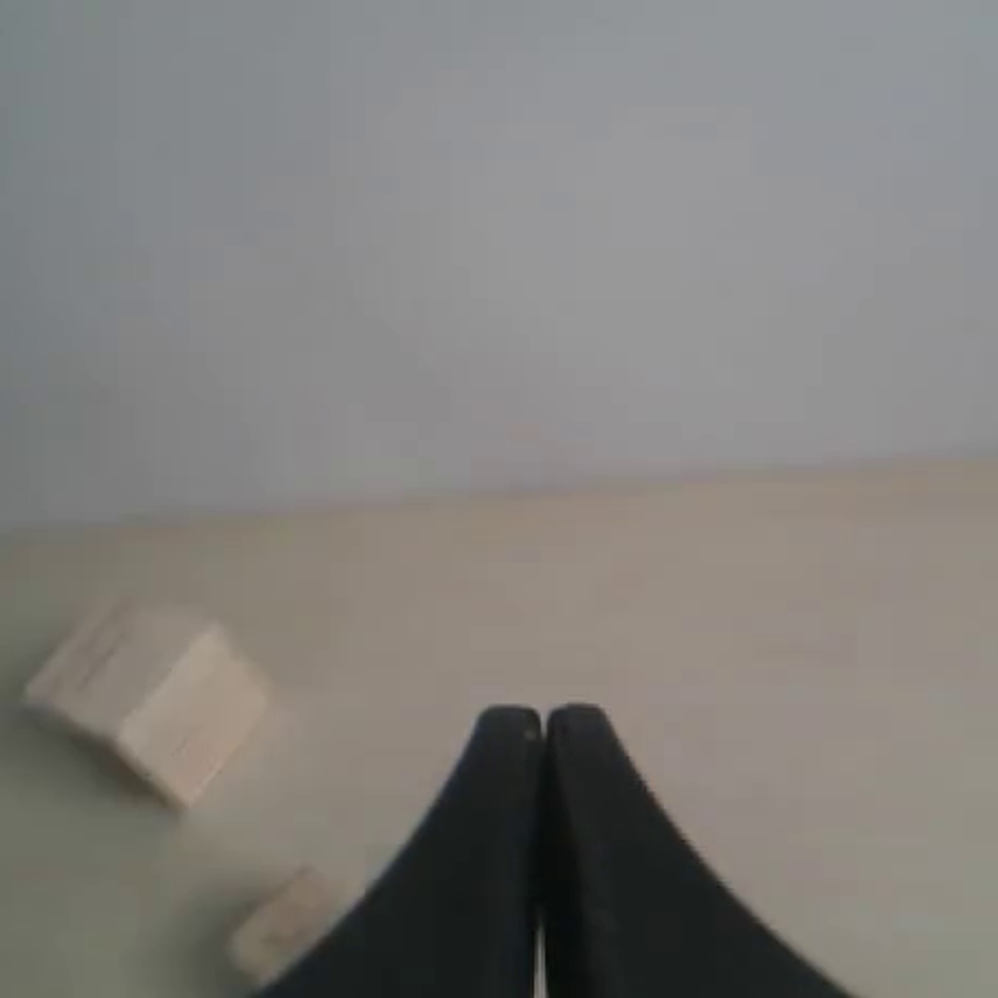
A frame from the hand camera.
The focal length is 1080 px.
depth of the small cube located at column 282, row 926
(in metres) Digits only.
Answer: 0.475
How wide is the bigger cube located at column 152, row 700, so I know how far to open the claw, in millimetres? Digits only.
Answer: 107
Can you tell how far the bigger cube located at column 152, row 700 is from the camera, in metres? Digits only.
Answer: 0.543
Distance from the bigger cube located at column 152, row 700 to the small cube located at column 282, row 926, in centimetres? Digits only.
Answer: 13.5
